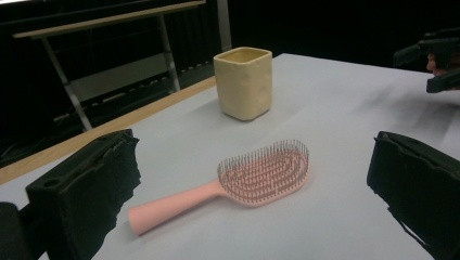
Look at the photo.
What size is the cup along its longest edge?
A) 8.3 cm B) 14.0 cm C) 4.9 cm
B
What would you say the width of the cup is?
A) 9.9 cm B) 20.0 cm C) 2.4 cm D) 4.9 cm
A
Where along the depth axis is the hairbrush, counting from the camera?
A) 8.1 cm B) 15.5 cm C) 29.7 cm
C
camera to the cup distance pls
A) 38.5 cm B) 77.2 cm
A
